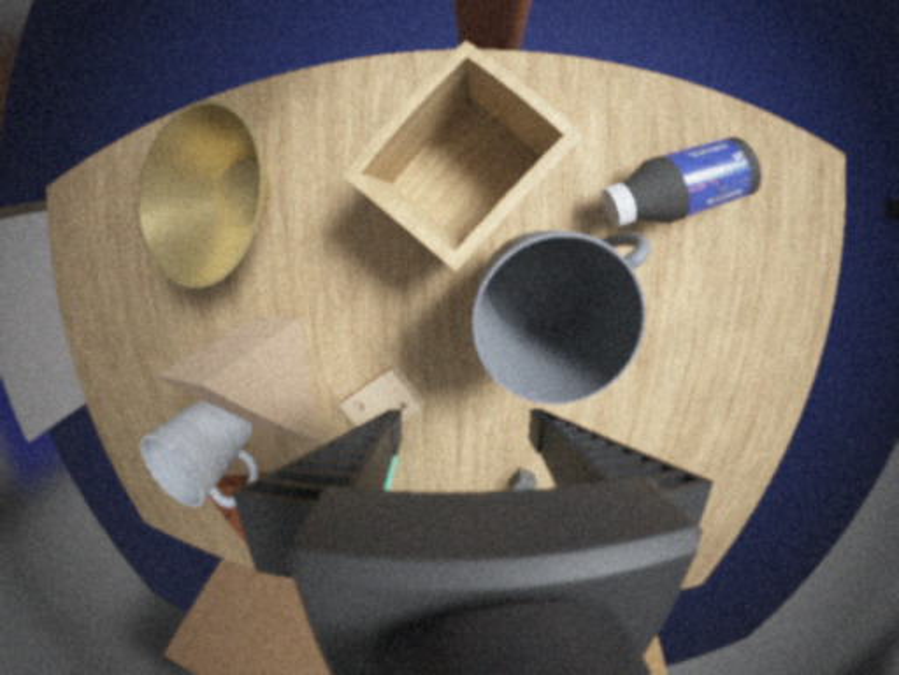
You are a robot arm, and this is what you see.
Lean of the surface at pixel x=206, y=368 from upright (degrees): 0
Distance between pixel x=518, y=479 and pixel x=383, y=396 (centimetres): 15.5
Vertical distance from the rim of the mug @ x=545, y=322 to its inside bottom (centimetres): 10.7
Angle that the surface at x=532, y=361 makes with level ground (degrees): 87
